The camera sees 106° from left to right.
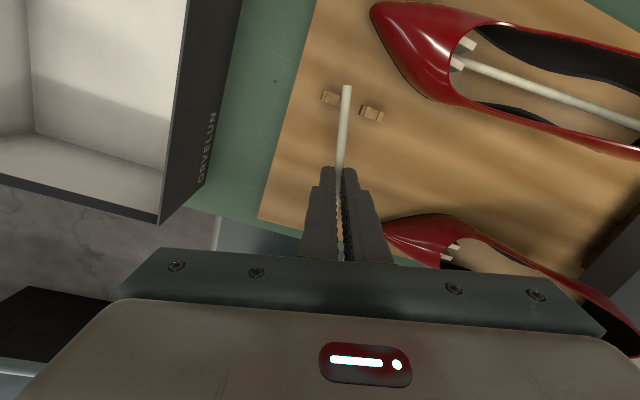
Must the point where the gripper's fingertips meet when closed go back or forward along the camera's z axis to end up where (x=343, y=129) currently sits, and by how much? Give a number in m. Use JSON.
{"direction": "back", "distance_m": 0.021}

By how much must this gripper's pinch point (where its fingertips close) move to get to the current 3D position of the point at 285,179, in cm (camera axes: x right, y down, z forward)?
(-5.3, -0.5, 5.7)

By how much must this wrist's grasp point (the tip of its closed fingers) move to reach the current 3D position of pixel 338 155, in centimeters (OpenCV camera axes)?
(0.0, -1.9, -1.3)

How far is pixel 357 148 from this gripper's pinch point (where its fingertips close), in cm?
6.6

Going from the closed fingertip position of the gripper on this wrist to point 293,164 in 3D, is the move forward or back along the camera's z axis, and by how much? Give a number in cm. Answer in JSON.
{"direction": "forward", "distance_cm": 5.1}

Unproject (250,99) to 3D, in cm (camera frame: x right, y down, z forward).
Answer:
(-6.8, -9.9, 23.7)

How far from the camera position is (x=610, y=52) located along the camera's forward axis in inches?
6.48

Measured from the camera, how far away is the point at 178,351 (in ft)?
0.163

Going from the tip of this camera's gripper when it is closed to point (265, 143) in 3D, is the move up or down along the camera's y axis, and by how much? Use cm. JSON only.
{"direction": "up", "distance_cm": 4.3}

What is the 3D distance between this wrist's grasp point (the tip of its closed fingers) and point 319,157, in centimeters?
5.9

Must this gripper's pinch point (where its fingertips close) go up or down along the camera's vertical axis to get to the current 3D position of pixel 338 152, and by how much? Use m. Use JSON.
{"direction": "up", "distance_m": 0.021}

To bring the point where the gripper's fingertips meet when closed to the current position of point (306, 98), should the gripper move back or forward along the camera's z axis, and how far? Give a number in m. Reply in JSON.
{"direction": "forward", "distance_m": 0.026}

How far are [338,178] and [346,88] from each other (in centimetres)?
6.8

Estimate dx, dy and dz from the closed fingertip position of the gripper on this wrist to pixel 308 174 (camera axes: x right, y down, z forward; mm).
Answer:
(-28, -11, 57)

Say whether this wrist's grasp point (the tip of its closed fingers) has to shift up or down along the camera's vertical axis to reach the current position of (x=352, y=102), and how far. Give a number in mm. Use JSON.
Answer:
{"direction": "up", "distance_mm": 79}

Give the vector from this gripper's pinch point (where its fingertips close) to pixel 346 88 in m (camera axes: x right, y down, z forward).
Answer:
(0.004, -0.064, -0.031)

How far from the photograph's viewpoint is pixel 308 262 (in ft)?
0.255

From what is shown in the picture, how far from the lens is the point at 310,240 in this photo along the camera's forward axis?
106mm
